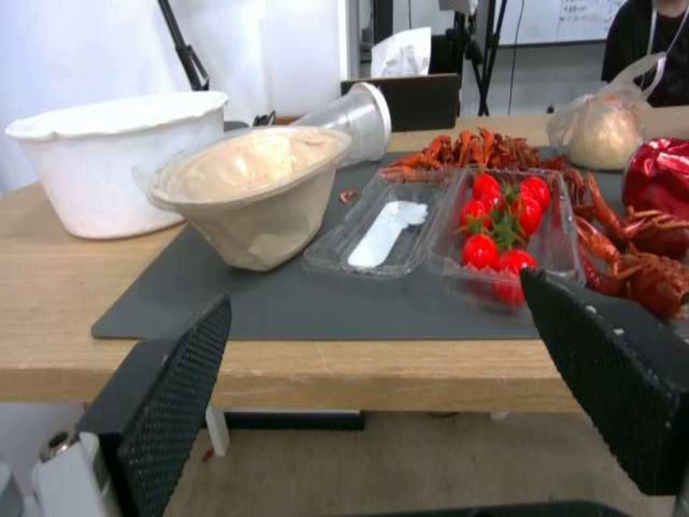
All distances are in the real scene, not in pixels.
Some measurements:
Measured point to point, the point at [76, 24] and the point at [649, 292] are 105.2 cm apart.
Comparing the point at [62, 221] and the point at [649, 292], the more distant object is the point at [62, 221].
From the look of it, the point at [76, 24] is 76.9 cm from the camera.
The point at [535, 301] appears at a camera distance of 10.7 cm.
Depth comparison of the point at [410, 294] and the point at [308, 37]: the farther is the point at [308, 37].
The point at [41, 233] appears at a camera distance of 41.4 cm.
